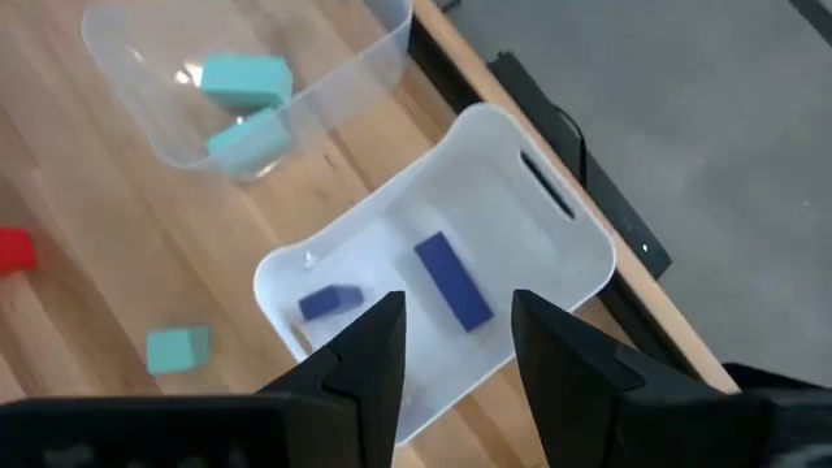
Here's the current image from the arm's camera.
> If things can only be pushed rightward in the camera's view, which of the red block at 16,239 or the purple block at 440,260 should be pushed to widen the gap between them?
The purple block
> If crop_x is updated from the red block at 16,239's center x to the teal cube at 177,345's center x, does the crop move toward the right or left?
Right
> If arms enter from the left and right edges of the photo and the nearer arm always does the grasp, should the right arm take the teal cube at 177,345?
No
